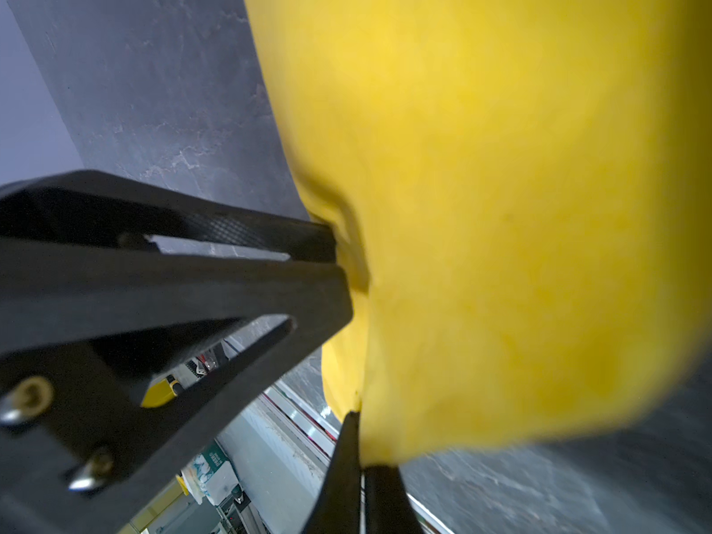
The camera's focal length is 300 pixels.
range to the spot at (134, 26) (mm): 157
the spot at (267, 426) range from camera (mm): 290
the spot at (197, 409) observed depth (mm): 71
